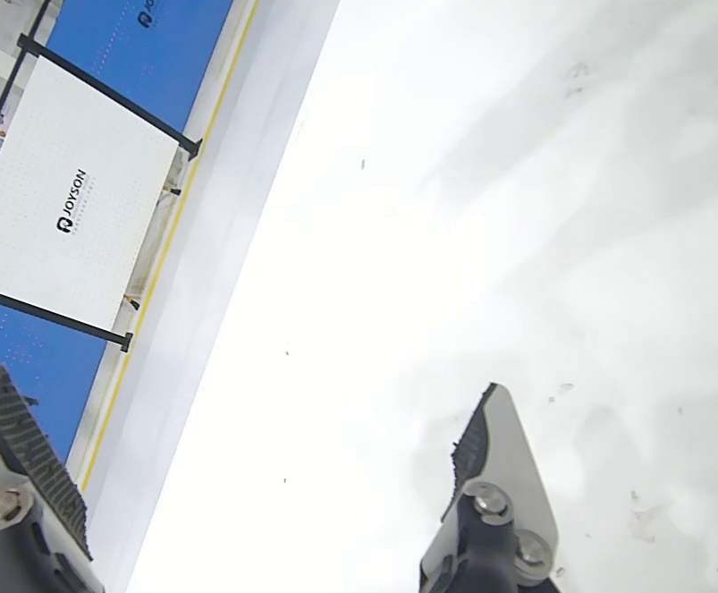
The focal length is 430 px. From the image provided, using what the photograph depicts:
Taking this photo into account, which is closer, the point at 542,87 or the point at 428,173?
the point at 542,87

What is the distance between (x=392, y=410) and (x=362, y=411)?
0.96 inches

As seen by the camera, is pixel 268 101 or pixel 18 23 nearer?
pixel 268 101

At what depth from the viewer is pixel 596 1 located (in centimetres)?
31.1

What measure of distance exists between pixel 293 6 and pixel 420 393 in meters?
2.967

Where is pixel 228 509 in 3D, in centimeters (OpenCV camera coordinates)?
(-11.1, 18.6, 34.1)

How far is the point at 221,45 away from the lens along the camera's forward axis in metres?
3.136

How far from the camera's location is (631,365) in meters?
0.211

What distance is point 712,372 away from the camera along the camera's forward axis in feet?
0.628

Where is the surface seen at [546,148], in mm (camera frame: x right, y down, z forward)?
(108, -86, 292)

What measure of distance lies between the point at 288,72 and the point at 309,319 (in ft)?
7.571

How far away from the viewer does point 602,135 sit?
0.891 ft

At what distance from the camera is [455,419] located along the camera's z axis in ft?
0.825

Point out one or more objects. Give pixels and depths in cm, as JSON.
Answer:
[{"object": "white barrier panels", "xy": [69, 195], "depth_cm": 238.2}]

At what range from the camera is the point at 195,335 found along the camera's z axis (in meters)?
1.938

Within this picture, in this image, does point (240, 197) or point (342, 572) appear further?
point (240, 197)

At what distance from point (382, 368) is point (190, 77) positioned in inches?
127.36

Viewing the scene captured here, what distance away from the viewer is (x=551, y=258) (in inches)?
10.24
